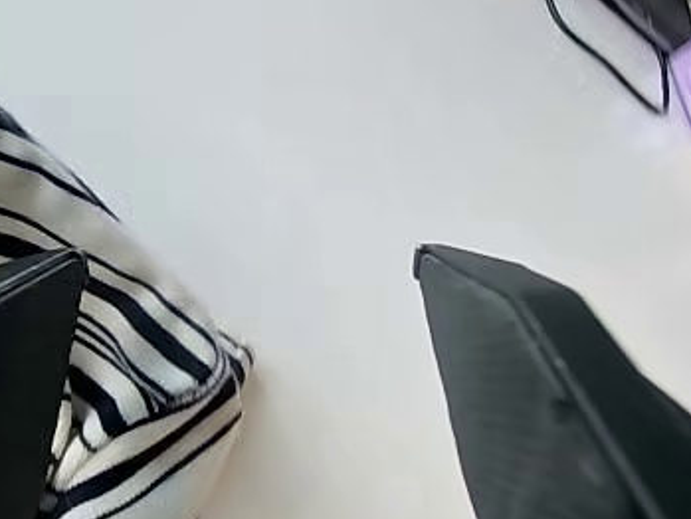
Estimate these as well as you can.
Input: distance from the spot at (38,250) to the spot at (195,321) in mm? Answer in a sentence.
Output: The direct distance between the spot at (38,250) and the spot at (195,321) works out to 42 millimeters.
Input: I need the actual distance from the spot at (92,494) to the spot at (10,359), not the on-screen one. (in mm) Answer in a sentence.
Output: distance from the spot at (92,494) to the spot at (10,359) is roughly 59 millimeters
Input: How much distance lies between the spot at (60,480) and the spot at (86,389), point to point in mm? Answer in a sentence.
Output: The spot at (86,389) lies at a distance from the spot at (60,480) of about 19 millimeters.
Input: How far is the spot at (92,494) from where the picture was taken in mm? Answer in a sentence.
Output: The estimated depth of the spot at (92,494) from the camera is 117 millimeters.
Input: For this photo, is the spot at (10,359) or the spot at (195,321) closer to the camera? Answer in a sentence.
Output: Weighing the spot at (10,359) against the spot at (195,321) for camera distance, the nearer is the spot at (10,359).
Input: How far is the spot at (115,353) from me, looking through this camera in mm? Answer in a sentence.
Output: Judging by eye, the spot at (115,353) is 132 millimeters from the camera.
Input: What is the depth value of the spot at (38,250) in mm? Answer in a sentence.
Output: The camera sees the spot at (38,250) at a depth of 130 millimeters.
